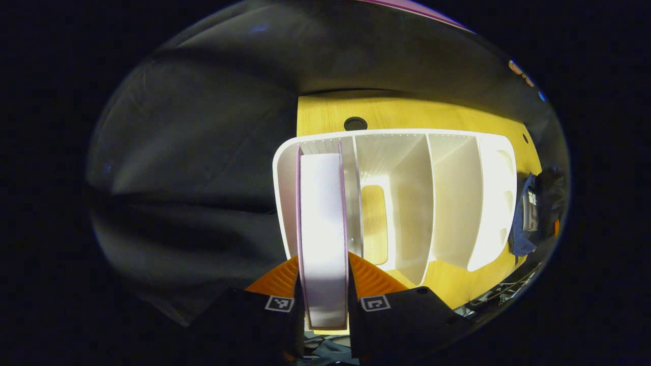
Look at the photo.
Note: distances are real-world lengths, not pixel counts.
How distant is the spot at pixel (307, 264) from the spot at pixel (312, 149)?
0.137 m
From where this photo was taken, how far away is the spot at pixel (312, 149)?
0.183 m
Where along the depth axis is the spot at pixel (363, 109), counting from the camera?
0.358 m
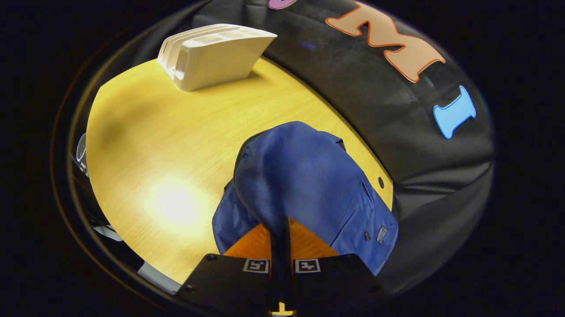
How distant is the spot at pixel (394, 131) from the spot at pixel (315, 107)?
0.308 m
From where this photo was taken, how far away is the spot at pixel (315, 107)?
0.430 m
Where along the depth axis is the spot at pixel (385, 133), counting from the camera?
0.419 m
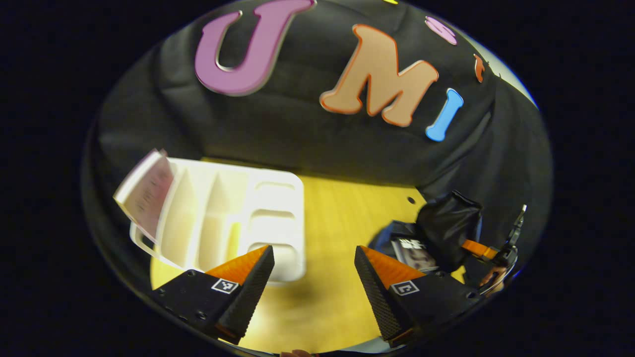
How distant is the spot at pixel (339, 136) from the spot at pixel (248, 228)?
0.354 m
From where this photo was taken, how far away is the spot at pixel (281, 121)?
0.371 m
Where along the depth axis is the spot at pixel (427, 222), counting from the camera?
0.370 m
